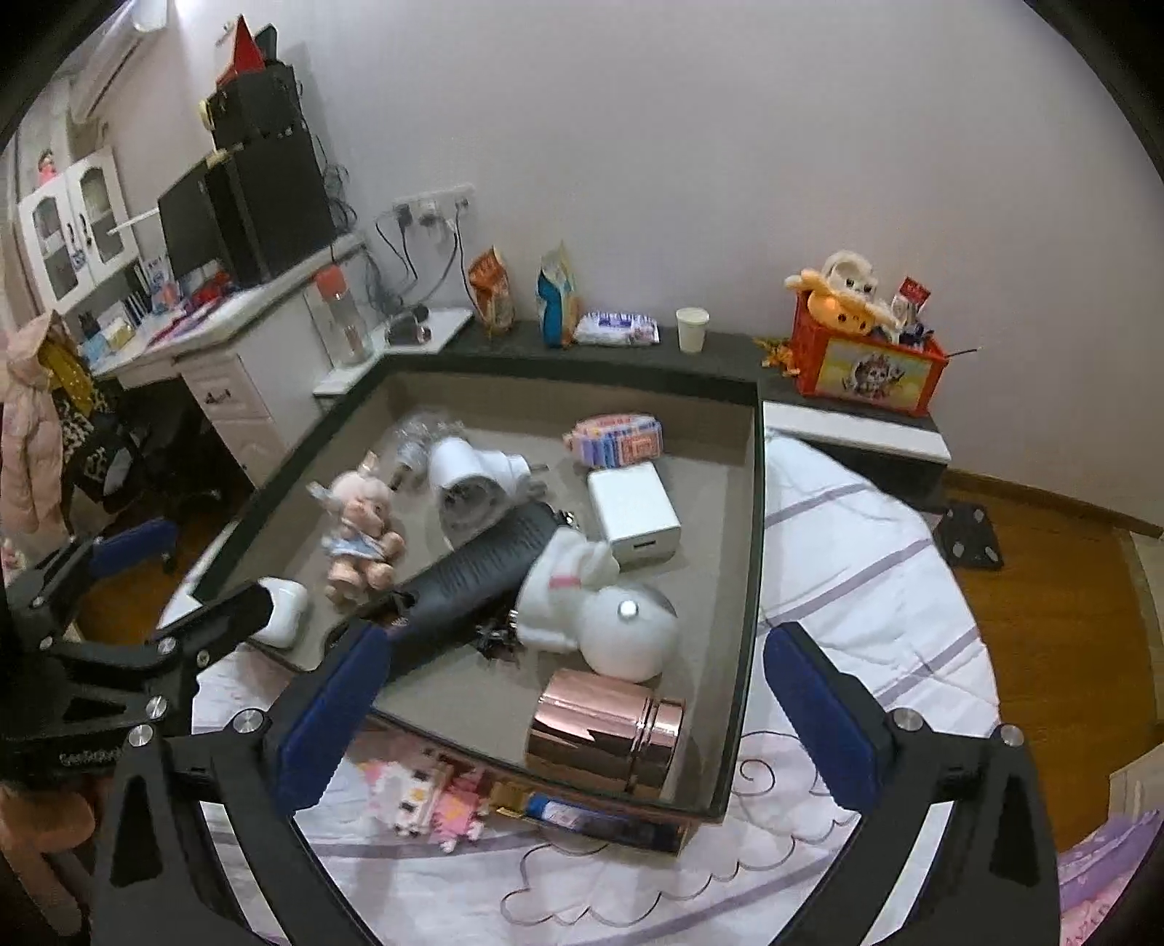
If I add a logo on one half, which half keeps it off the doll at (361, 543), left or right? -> Right
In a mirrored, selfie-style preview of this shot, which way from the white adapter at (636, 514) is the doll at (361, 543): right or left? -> Right
